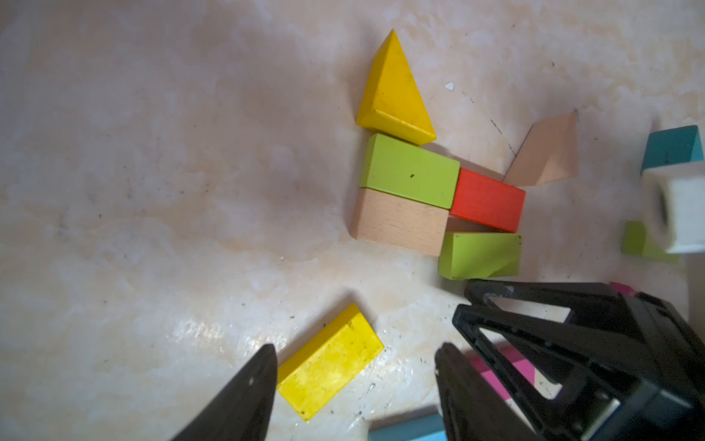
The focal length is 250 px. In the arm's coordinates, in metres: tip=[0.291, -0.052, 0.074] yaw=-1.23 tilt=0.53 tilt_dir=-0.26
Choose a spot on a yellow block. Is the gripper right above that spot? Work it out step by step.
Yellow block: at (331, 359)
Where the gripper would land: (324, 299)
Error right in the image ≈ 0.001 m
Error up in the image ≈ -0.029 m
Image right, in the arm's axes = (cos(yaw), sin(yaw)) = (cos(-1.23), sin(-1.23)) = (0.334, -0.942)
Image up, in the arm's axes = (-sin(yaw), cos(yaw)) = (0.942, 0.334)
Move = error right * image right + error up * image up = 0.001 * (0.334, -0.942) + (-0.029) * (0.942, 0.334) = (-0.027, -0.011) m
Goal = tip + move = (0.291, -0.052) + (-0.027, -0.011) = (0.264, -0.063) m
Length of the move = sqrt((-0.027)^2 + (-0.011)^2) = 0.029 m
Lined up (within 0.02 m)? 0.029 >= 0.02, so no
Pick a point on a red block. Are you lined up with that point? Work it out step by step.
Red block: at (488, 203)
Where the gripper would land: (324, 299)
Error right in the image ≈ 0.109 m
Error up in the image ≈ 0.057 m
Image right, in the arm's axes = (cos(yaw), sin(yaw)) = (cos(-1.23), sin(-1.23)) = (0.334, -0.942)
Image up, in the arm's axes = (-sin(yaw), cos(yaw)) = (0.942, 0.334)
Move = error right * image right + error up * image up = 0.109 * (0.334, -0.942) + 0.057 * (0.942, 0.334) = (0.090, -0.084) m
Goal = tip + move = (0.291, -0.052) + (0.090, -0.084) = (0.381, -0.136) m
Length of the move = sqrt(0.090^2 + (-0.084)^2) = 0.123 m
Lined up (within 0.02 m)? 0.123 >= 0.02, so no
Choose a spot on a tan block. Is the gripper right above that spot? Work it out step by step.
Tan block: at (395, 221)
Where the gripper would land: (324, 299)
Error right in the image ≈ 0.041 m
Error up in the image ≈ 0.046 m
Image right, in the arm's axes = (cos(yaw), sin(yaw)) = (cos(-1.23), sin(-1.23)) = (0.334, -0.942)
Image up, in the arm's axes = (-sin(yaw), cos(yaw)) = (0.942, 0.334)
Move = error right * image right + error up * image up = 0.041 * (0.334, -0.942) + 0.046 * (0.942, 0.334) = (0.057, -0.023) m
Goal = tip + move = (0.291, -0.052) + (0.057, -0.023) = (0.348, -0.075) m
Length of the move = sqrt(0.057^2 + (-0.023)^2) = 0.061 m
Lined up (within 0.02 m)? 0.061 >= 0.02, so no
